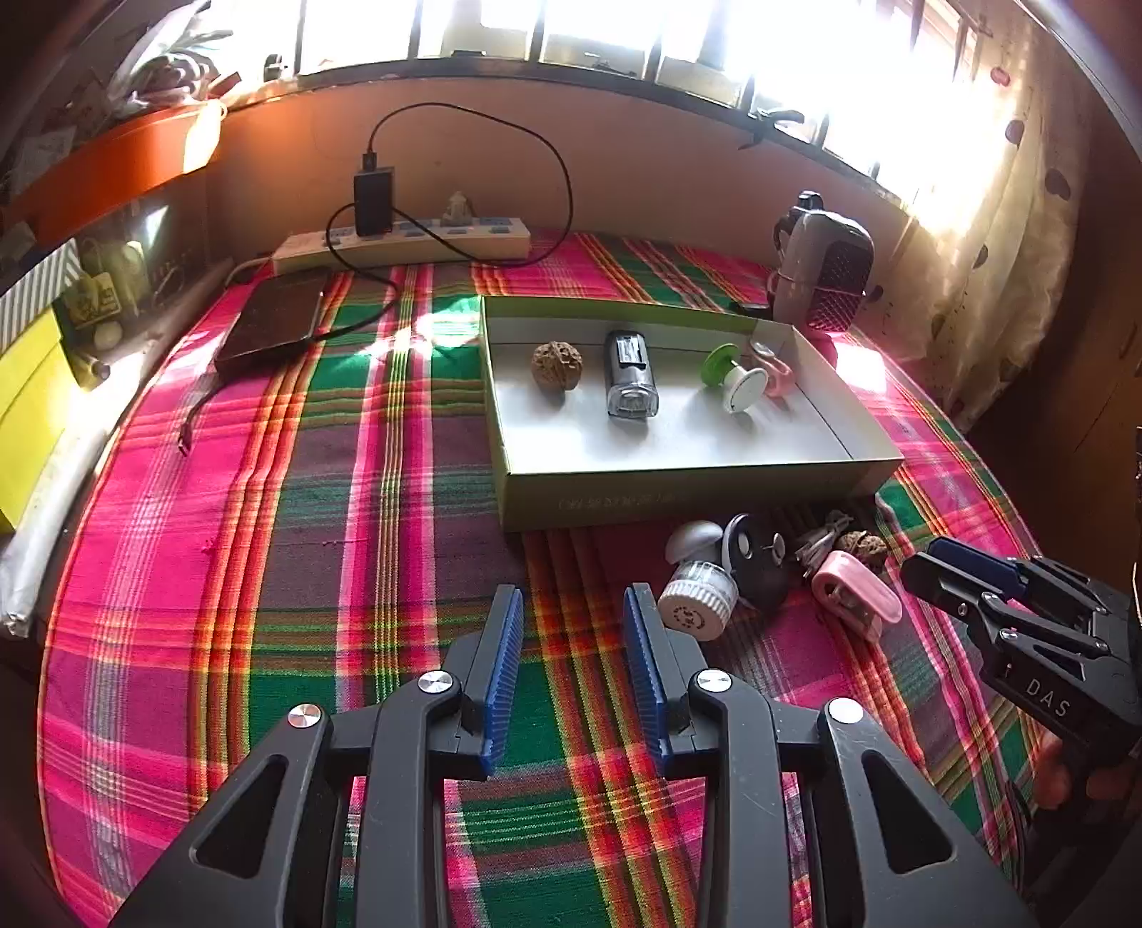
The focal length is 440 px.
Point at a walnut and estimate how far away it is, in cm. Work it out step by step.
Pixel: (557, 365)
Edges: (531, 365), (582, 365)
Apparent size = 582 - 531 = 51 px
Actual size ≈ 2.8 cm
Depth = focal length · actual size / apparent size = 440 · 2.8 / 51 = 24.2 cm
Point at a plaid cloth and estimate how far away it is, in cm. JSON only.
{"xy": [322, 542], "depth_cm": 16.3}
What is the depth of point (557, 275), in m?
0.38
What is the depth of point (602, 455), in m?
0.22
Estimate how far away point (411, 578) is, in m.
0.16
